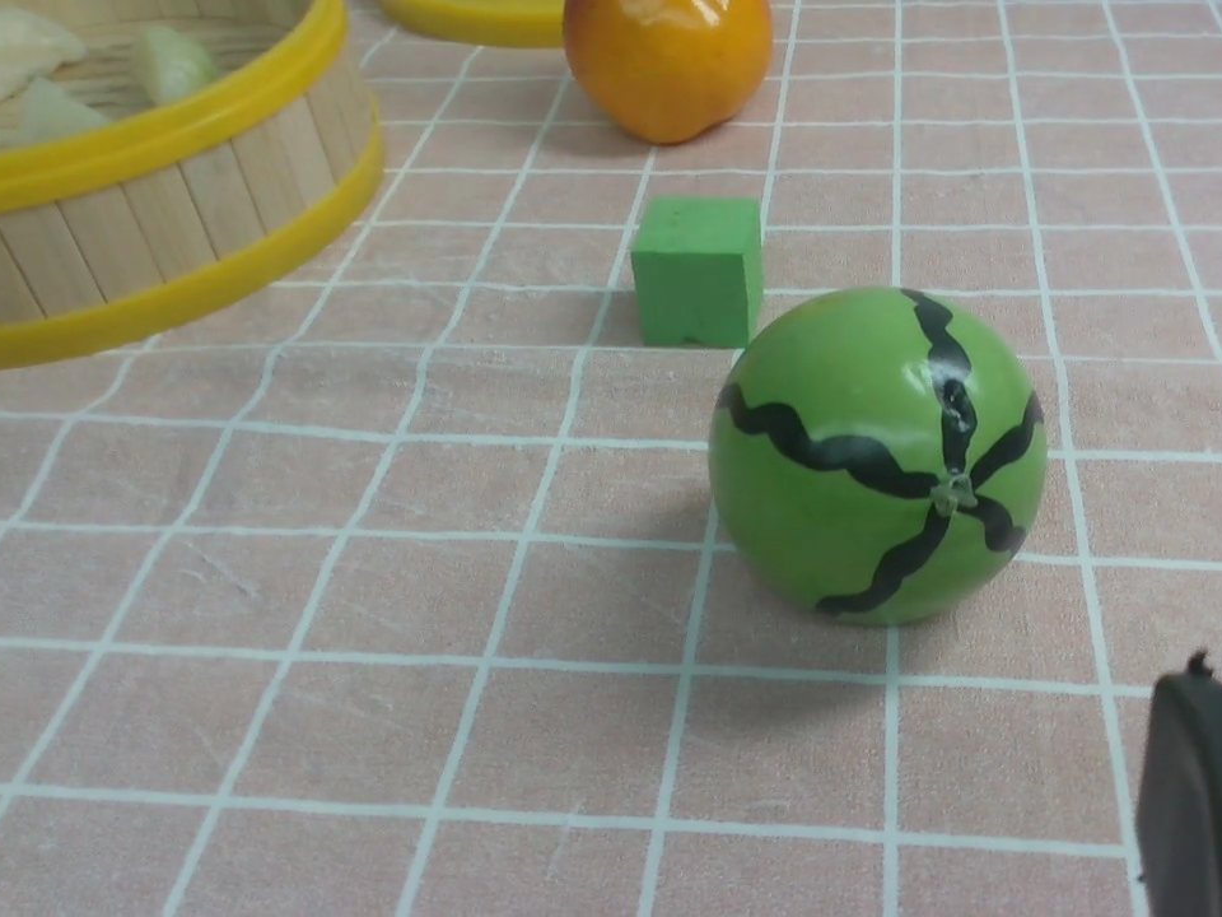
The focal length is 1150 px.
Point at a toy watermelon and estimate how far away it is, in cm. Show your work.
Pixel: (878, 428)
Opposite edges: (709, 455), (1045, 455)
Size in the image = 1045 - 709 = 336 px
Physical size ≈ 7.3 cm
Depth = focal length * physical size / size in the image = 1150 * 7.3 / 336 = 25.0 cm
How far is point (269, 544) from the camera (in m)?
0.321
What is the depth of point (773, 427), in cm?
24.0
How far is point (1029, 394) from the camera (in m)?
0.250
